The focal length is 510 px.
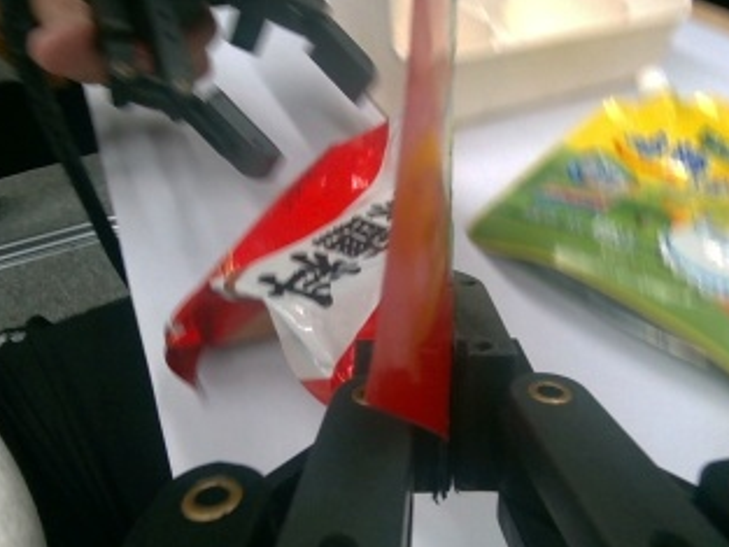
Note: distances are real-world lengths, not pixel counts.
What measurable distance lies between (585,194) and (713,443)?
12.1cm

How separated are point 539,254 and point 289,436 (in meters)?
0.130

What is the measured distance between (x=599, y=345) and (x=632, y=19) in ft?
0.708

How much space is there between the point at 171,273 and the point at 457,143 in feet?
0.593

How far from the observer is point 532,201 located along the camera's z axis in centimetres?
24.4

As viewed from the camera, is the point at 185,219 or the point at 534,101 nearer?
the point at 185,219

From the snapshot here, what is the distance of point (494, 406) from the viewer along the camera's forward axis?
0.076 metres

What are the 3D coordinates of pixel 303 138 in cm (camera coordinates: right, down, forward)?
(-3.7, -8.4, 31.6)

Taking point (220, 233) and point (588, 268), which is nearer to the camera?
point (588, 268)

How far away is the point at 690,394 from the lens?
0.189 m

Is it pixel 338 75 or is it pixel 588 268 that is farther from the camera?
pixel 338 75

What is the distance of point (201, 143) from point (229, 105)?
111 mm

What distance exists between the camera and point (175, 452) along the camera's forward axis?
0.182 metres

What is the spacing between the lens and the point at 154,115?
0.341 m

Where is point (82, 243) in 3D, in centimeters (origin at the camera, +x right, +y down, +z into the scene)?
(-70.7, -7.6, 129.4)

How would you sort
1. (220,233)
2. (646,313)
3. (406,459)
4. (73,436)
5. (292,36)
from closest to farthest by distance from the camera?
(406,459) → (646,313) → (220,233) → (73,436) → (292,36)

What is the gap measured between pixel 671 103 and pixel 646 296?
175 mm

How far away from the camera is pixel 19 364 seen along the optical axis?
316mm

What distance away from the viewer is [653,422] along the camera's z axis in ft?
0.598

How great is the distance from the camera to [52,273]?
4.037 ft

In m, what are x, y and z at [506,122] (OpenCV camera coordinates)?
(0.092, -0.097, 0.322)

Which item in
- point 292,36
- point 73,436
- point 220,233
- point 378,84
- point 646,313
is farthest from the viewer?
point 292,36

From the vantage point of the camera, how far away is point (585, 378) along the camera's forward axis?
0.643 ft
